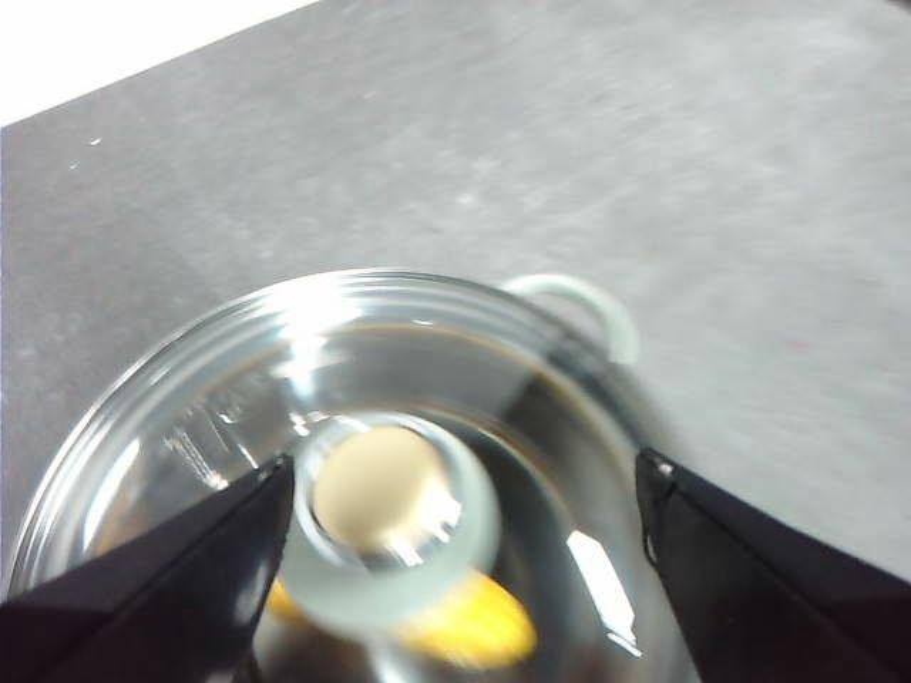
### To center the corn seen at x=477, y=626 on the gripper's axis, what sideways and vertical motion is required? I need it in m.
Go 0.005 meters to the right and 0.137 meters down.

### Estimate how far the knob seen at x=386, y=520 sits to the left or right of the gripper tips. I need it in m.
Around 0.023 meters to the left.

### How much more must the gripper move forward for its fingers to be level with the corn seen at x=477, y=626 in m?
0.100 meters ahead.

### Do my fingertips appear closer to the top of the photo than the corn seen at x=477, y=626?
Yes.

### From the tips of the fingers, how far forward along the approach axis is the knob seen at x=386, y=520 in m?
About 0.042 meters, forward only.

